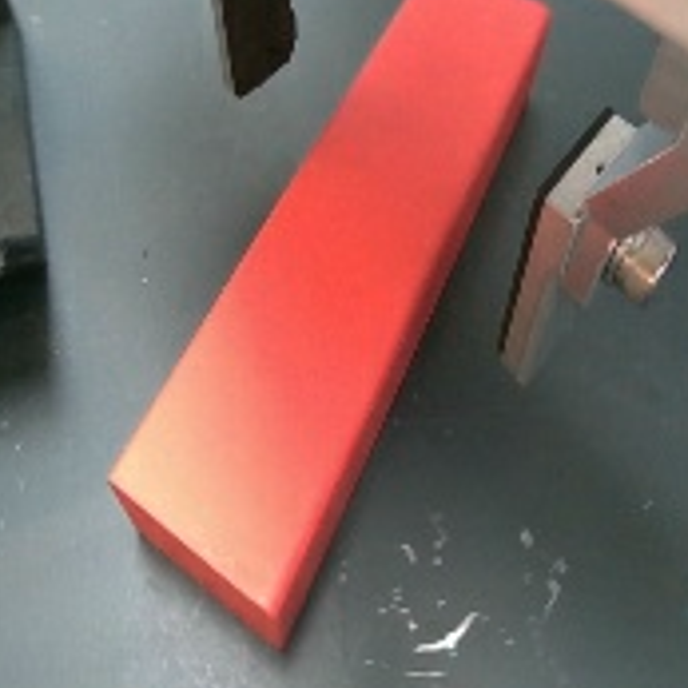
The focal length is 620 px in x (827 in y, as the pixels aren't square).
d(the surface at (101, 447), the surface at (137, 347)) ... 2.1 centimetres
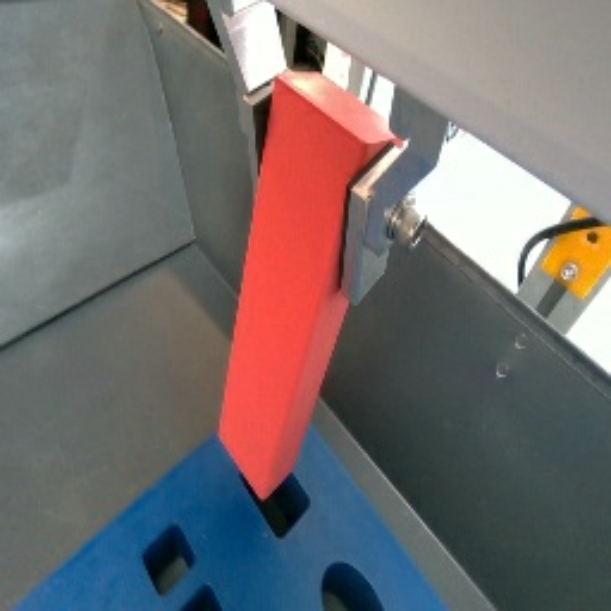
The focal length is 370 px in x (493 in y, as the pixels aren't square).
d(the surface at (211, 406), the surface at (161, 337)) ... 7.5 centimetres
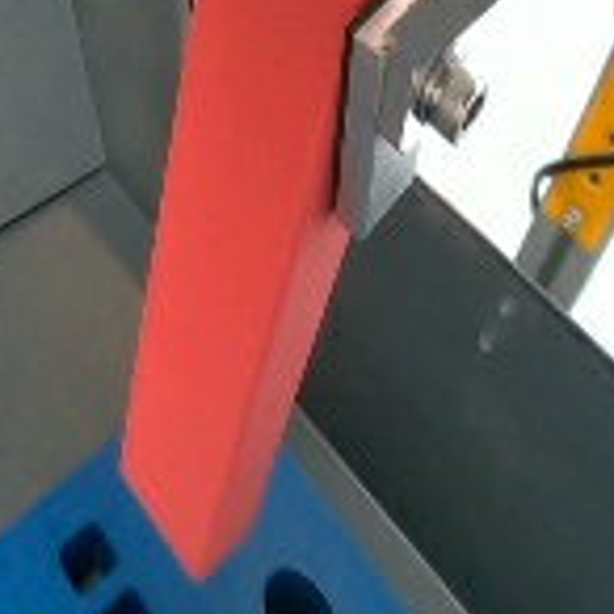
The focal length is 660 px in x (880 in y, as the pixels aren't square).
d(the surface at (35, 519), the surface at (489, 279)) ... 25.2 centimetres
